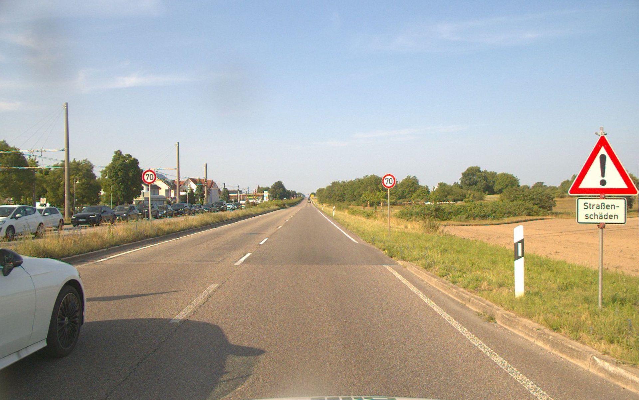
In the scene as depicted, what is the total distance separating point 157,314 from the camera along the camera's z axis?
742 cm

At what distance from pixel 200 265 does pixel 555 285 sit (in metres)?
7.97

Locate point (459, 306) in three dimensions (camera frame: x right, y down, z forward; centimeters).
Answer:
(202, 156, 802)

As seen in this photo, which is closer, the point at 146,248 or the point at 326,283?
the point at 326,283

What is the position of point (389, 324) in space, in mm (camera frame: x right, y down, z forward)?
(829, 1559, 6891)

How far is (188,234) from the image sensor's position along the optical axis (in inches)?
980

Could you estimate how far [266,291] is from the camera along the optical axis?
9261mm

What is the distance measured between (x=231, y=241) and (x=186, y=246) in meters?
2.95

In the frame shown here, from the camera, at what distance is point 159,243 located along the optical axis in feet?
64.9

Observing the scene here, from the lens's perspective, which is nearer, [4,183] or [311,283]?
[311,283]

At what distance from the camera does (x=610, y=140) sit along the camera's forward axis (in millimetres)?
7064

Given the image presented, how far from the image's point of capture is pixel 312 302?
8.48 m

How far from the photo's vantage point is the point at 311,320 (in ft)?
23.5

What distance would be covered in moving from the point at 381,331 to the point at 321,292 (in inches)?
106

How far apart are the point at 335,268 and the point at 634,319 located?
724cm

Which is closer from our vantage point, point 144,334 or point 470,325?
point 144,334

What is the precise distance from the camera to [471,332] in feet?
22.0

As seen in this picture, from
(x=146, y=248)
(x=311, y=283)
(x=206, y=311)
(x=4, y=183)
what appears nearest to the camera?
(x=206, y=311)

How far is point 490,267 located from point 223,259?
684cm

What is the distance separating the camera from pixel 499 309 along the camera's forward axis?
723cm

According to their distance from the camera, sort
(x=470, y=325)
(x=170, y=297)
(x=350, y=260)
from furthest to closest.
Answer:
(x=350, y=260)
(x=170, y=297)
(x=470, y=325)

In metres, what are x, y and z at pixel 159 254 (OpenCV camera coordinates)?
(-4.80, 1.59, 15.60)

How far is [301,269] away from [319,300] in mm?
3744
